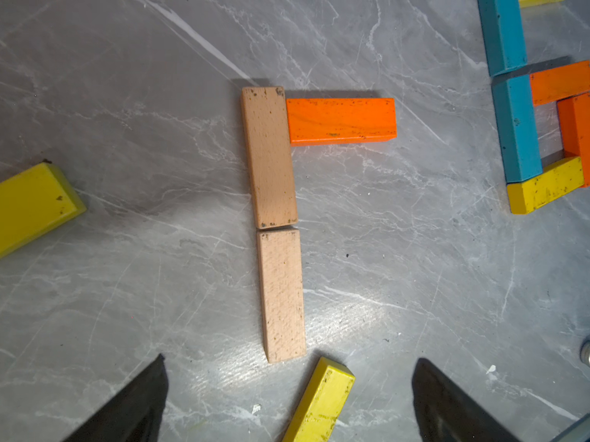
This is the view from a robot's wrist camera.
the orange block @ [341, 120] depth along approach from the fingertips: 14.0 centimeters
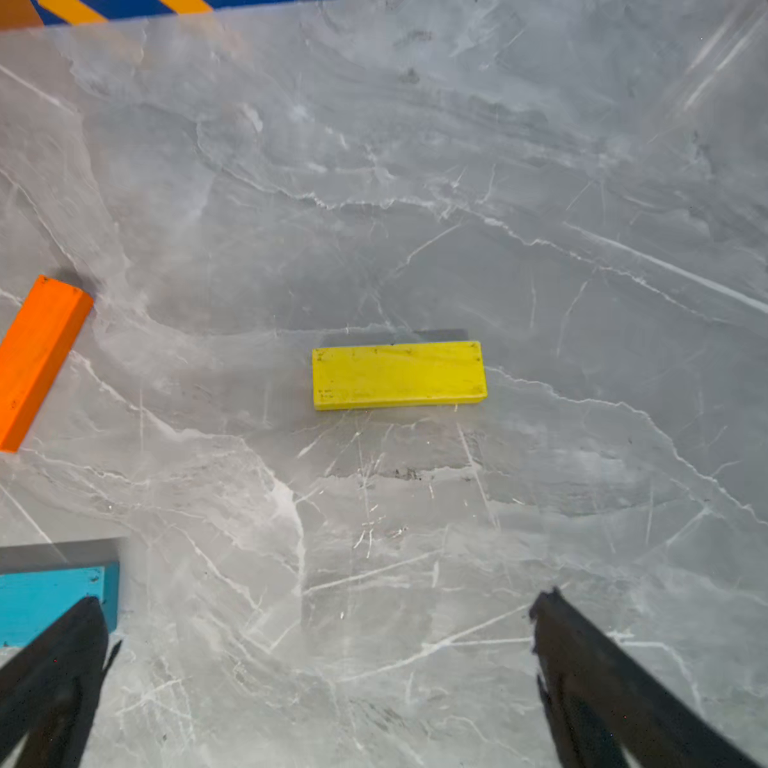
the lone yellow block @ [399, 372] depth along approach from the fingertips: 14.1 centimeters
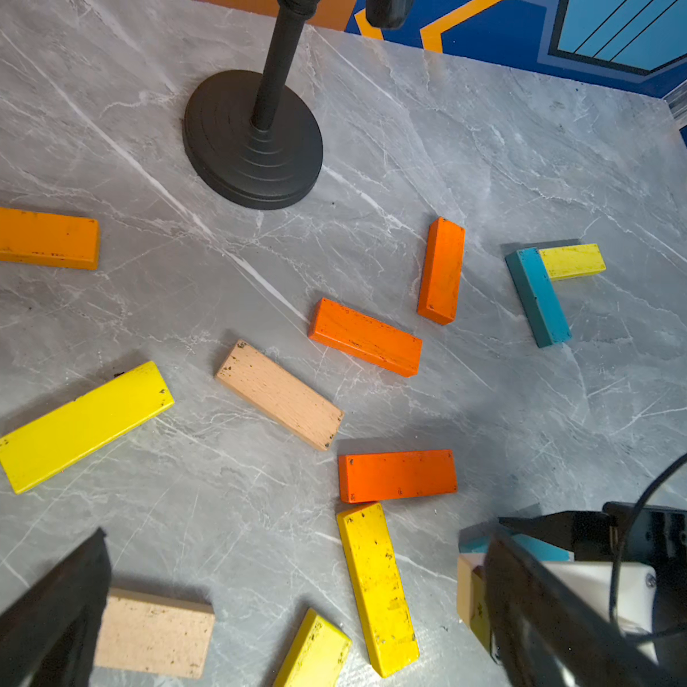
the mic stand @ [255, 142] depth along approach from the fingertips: 26.6 centimeters
